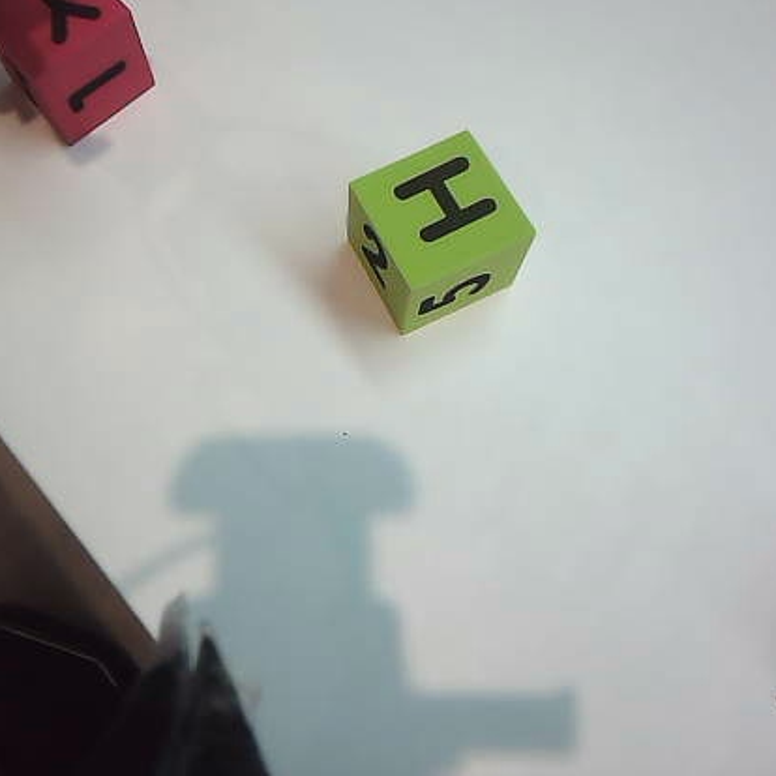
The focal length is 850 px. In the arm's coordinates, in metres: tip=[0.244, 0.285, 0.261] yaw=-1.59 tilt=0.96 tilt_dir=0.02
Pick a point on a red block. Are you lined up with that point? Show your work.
Red block: at (62, 42)
Where the gripper would land, going straight down: (289, 679)
Gap right in the picture ~ -0.094 m
Gap up in the picture ~ 0.240 m
Picture right, in the arm's axes = (cos(yaw), sin(yaw)) = (cos(-1.59), sin(-1.59)) = (-0.019, -1.000)
Picture up, in the arm's axes = (-sin(yaw), cos(yaw)) = (1.000, -0.019)
Move = gap right * picture right + gap up * picture up = -0.094 * (-0.019, -1.000) + 0.240 * (1.000, -0.019) = (0.242, 0.089) m
New position = tip + move = (0.244, 0.285) + (0.242, 0.089) = (0.486, 0.374) m
Distance to move = sqrt(0.242**2 + 0.089**2) = 0.258 m
Lined up (within 0.02 m)? 0.258 >= 0.02, so no
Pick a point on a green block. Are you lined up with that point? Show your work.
Green block: at (439, 233)
Where the gripper would land, going straight down: (289, 679)
Gap right in the picture ~ 0.056 m
Gap up in the picture ~ 0.151 m
Picture right, in the arm's axes = (cos(yaw), sin(yaw)) = (cos(-1.59), sin(-1.59)) = (-0.019, -1.000)
Picture up, in the arm's axes = (-sin(yaw), cos(yaw)) = (1.000, -0.019)
Move = gap right * picture right + gap up * picture up = 0.056 * (-0.019, -1.000) + 0.151 * (1.000, -0.019) = (0.150, -0.059) m
New position = tip + move = (0.244, 0.285) + (0.150, -0.059) = (0.394, 0.226) m
Distance to move = sqrt(0.150**2 + (-0.059)**2) = 0.161 m
Lined up (within 0.02 m)? 0.161 >= 0.02, so no
